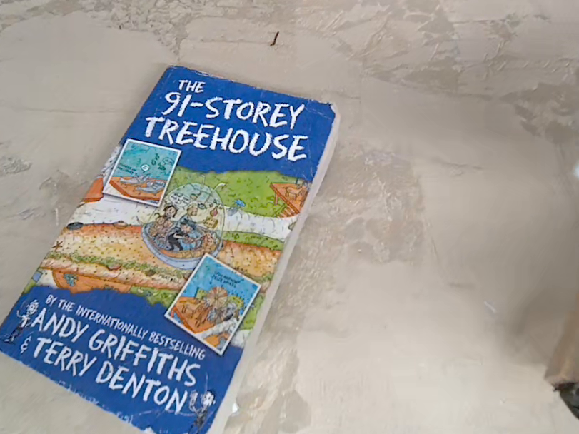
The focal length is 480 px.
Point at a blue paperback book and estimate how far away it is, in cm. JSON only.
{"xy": [141, 306], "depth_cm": 25.8}
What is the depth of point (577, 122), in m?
0.347
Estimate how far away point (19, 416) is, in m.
0.259
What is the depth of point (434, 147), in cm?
33.8
